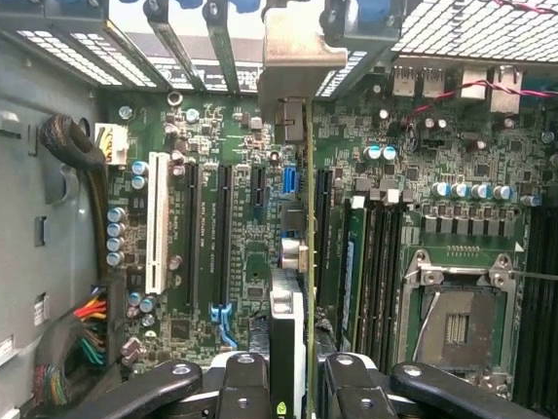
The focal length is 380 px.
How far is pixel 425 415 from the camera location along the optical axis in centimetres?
9.5

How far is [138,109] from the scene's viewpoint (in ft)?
0.775

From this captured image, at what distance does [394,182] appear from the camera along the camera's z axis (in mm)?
246

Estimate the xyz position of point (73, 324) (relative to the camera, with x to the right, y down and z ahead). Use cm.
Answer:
(-10.5, 5.9, 19.1)

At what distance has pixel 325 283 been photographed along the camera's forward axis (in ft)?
0.816

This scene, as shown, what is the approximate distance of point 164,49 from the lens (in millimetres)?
163

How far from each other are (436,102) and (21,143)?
22.6 cm

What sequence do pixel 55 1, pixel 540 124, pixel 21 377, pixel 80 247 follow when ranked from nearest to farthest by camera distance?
pixel 55 1 → pixel 21 377 → pixel 80 247 → pixel 540 124

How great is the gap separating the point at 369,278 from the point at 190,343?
124 millimetres

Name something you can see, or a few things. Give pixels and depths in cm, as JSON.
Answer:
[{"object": "processor socket", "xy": [460, 318], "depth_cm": 25.6}, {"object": "green motherboard", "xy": [240, 137], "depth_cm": 24.1}]

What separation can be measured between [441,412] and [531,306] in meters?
0.209

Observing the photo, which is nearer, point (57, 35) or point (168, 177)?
point (57, 35)

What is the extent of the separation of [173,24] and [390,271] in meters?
0.190

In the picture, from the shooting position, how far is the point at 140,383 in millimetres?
91

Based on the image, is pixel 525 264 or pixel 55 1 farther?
pixel 525 264

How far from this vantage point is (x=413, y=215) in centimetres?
25.0

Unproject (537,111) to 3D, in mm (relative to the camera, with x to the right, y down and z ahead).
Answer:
(167, -63, 250)

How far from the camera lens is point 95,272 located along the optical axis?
240mm
